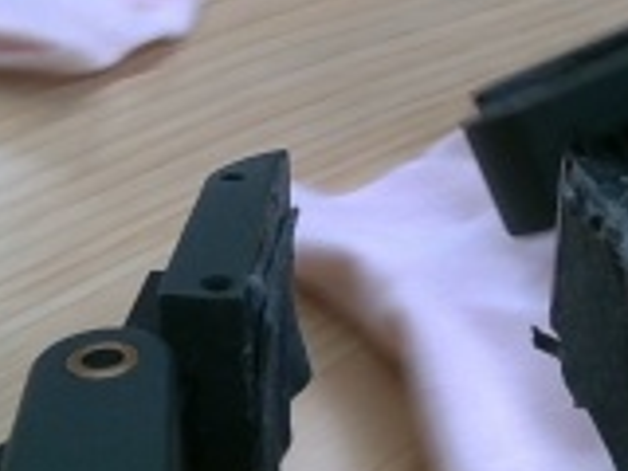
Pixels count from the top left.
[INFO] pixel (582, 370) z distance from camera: 9.8 centimeters
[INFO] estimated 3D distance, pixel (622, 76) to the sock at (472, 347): 6.1 centimeters
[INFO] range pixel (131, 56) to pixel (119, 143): 3.5 centimeters
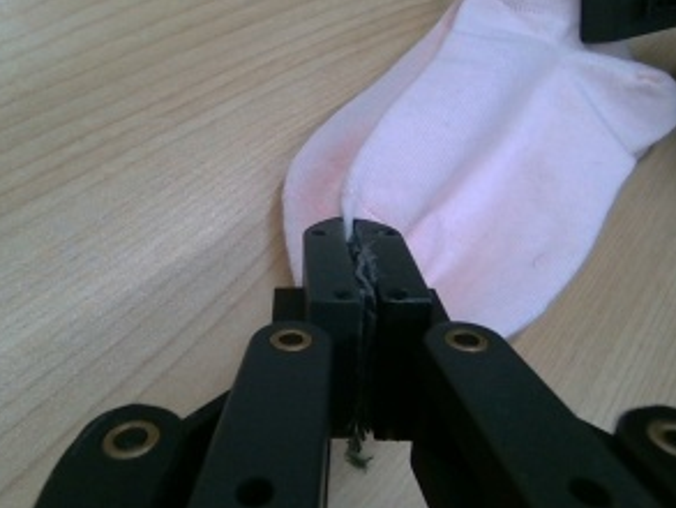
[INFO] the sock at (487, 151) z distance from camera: 15.9 centimeters
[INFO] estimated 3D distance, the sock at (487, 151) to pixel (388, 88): 3.6 centimeters
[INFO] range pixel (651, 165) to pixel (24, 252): 22.4 centimeters
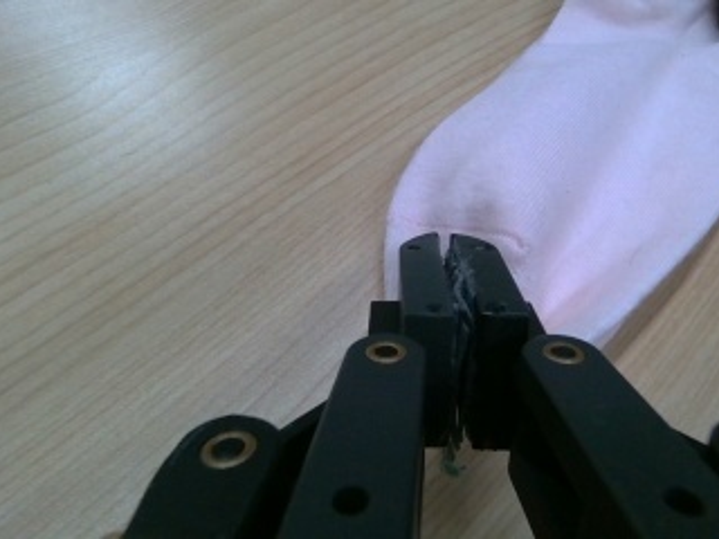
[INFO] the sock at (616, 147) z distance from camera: 12.9 centimeters
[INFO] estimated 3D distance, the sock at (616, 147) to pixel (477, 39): 6.8 centimeters
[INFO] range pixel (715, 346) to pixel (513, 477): 7.1 centimeters
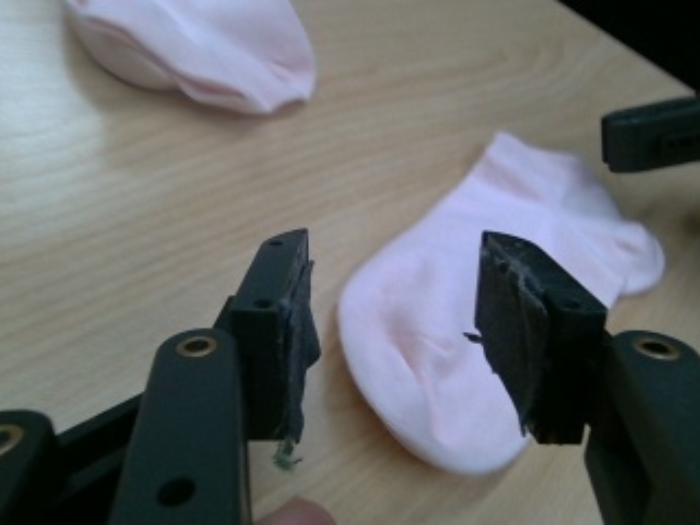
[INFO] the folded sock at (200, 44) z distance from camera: 18.2 centimeters
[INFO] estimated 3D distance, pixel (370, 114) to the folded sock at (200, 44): 8.2 centimeters
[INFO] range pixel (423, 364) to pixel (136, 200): 10.2 centimeters
